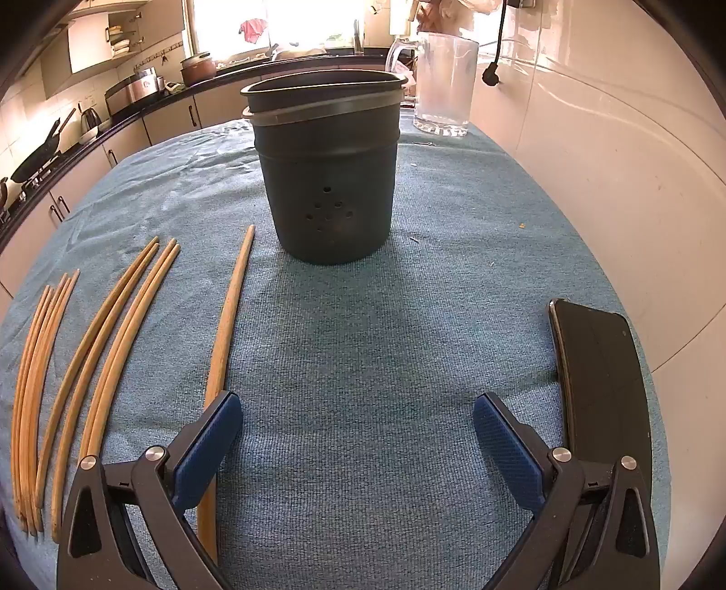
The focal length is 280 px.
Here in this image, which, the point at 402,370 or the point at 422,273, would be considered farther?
the point at 422,273

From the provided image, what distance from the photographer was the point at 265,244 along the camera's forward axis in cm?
16.9

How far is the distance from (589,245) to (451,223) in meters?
0.263

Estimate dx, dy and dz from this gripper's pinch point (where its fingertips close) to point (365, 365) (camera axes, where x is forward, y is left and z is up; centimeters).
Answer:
(-0.8, -0.3, 1.4)

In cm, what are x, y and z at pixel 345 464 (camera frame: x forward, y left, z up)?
(9.6, 0.4, -5.8)

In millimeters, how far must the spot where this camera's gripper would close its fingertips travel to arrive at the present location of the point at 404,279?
64

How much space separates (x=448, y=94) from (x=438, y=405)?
1.200ft

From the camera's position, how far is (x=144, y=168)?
0.293 m

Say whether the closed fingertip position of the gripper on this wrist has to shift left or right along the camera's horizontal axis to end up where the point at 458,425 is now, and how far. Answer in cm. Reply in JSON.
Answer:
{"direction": "right", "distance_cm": 4.1}

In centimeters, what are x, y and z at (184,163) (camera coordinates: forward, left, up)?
(27.5, 22.7, 19.8)

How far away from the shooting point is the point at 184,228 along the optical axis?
0.186 metres

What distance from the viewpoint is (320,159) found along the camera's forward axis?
4.16 inches

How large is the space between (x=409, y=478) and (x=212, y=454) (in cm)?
7.3

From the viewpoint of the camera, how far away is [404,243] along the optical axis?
0.167 m

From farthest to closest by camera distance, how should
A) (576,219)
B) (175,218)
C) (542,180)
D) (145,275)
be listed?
1. (542,180)
2. (576,219)
3. (175,218)
4. (145,275)

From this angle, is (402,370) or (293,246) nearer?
(402,370)

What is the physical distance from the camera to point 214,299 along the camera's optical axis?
5.64 inches

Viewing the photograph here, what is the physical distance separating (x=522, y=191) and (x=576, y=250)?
0.085 metres

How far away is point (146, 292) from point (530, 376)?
228mm

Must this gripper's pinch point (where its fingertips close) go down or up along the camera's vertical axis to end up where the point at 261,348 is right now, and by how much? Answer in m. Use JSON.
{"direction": "up", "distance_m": 0.020}

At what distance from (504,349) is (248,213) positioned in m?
0.193

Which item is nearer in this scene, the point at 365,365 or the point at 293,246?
the point at 365,365

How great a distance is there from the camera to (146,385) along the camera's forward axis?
0.111m

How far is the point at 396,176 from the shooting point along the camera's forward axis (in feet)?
0.723

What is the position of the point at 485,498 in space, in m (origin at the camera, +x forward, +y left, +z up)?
(0.084, -0.051, -0.073)

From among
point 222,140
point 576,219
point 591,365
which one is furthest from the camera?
point 222,140

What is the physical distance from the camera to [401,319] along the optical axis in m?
0.135
